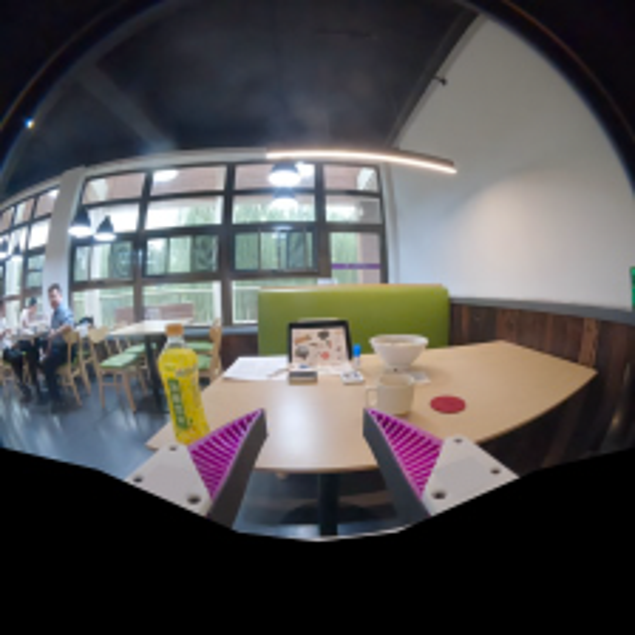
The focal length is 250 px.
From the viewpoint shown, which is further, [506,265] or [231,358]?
[231,358]

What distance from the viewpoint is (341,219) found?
3.410 m

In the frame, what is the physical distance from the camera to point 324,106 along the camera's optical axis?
6.830ft

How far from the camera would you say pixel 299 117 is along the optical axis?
2320mm

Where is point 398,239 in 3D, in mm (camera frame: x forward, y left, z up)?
(3212, -1101, 1065)

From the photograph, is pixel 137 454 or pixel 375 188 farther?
pixel 375 188

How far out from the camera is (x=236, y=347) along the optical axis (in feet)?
10.406

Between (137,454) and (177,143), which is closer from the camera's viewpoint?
(137,454)

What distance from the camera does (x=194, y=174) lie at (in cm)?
287.7

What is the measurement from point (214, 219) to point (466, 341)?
3.374m

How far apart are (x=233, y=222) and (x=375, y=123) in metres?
2.407

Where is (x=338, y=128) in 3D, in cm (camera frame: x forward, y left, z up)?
(260.8, -26.4, 251.3)

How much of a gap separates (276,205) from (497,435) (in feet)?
9.312

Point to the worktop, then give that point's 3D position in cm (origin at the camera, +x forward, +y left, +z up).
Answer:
(511, 384), at (54.2, -57.1, -20.2)

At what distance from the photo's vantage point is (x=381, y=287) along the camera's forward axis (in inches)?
64.49

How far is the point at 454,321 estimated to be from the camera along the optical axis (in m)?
1.586

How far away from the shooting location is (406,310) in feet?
5.367

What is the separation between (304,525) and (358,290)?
1.414 metres
